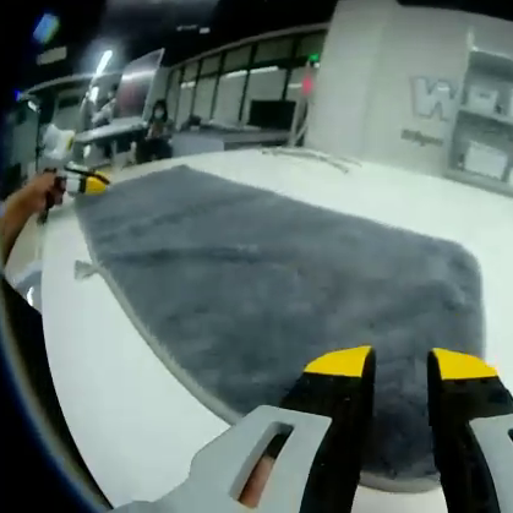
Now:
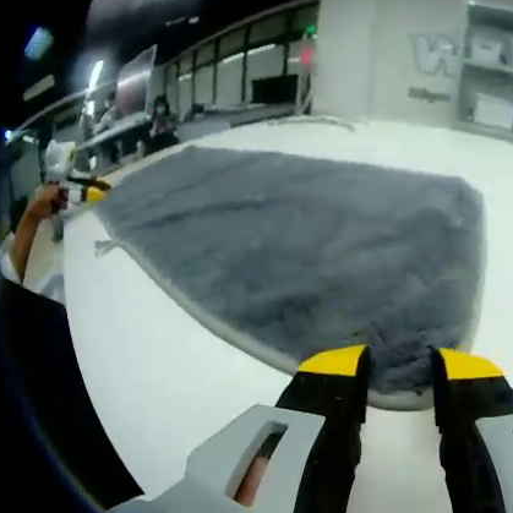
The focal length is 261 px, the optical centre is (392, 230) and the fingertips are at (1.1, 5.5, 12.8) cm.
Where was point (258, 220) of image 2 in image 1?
[252, 278]
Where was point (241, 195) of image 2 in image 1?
[233, 241]
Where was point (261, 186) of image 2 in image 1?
[254, 232]
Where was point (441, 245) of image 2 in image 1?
[443, 322]
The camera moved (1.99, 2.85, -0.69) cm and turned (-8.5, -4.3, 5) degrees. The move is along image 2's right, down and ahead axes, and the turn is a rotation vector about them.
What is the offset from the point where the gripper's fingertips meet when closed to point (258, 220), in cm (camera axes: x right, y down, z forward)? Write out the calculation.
Match in image 1: (252, 278)
Lens distortion: too large to triangulate
Depth by eye ≈ 21.6 cm
Right of the camera ≈ -12.2 cm
Down from the camera ≈ -0.9 cm
Offset = (right, down, depth) − fingertips = (-12.2, -0.9, 21.6) − (1.1, 5.5, 12.8) = (-13.3, -6.4, 8.8) cm
Between the fingers? no
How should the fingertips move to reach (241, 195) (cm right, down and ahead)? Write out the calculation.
Match in image 1: (233, 241)
Lens distortion: too large to triangulate
Depth by eye ≈ 26.5 cm
Right of the camera ≈ -17.5 cm
Down from the camera ≈ -4.2 cm
Offset = (right, down, depth) − fingertips = (-17.5, -4.2, 26.5) − (1.1, 5.5, 12.8) = (-18.6, -9.7, 13.7) cm
Between the fingers? no
